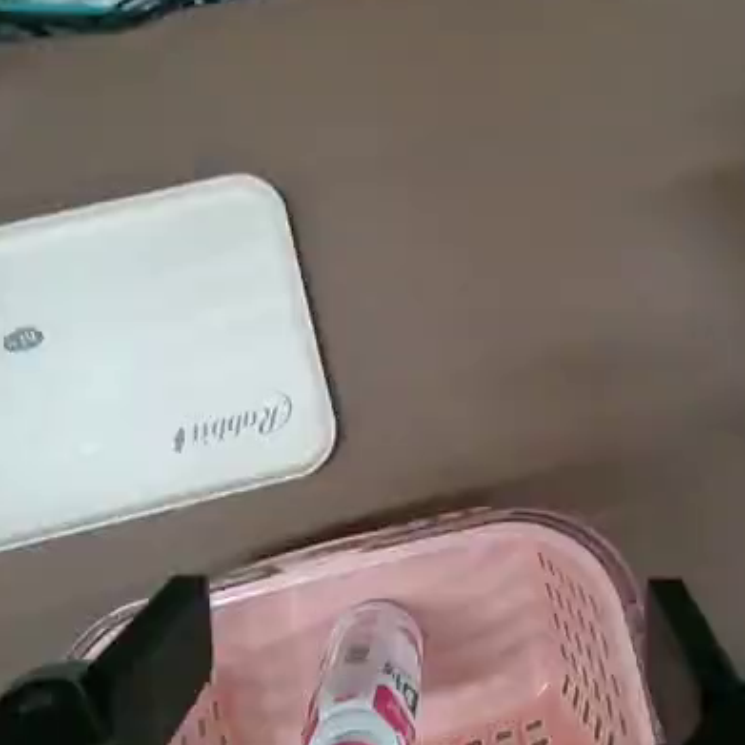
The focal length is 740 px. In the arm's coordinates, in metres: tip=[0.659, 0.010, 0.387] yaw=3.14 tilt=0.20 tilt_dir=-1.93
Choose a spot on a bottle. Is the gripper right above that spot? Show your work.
Bottle: at (359, 717)
Going straight down, the gripper lands at: (432, 453)
Gap right in the picture: about -0.036 m
Gap up in the picture: about -0.117 m
Picture right, in the arm's axes = (cos(yaw), sin(yaw)) = (cos(3.14), sin(3.14)) = (-1.000, 0.002)
Picture up, in the arm's axes = (-sin(yaw), cos(yaw)) = (-0.002, -1.000)
Move = gap right * picture right + gap up * picture up = -0.036 * (-1.000, 0.002) + (-0.117) * (-0.002, -1.000) = (0.036, 0.117) m
New position = tip + move = (0.659, 0.010) + (0.036, 0.117) = (0.695, 0.127) m
Length of the move = sqrt(0.036^2 + 0.117^2) = 0.122 m
Lined up (within 0.02 m)? 0.122 >= 0.02, so no
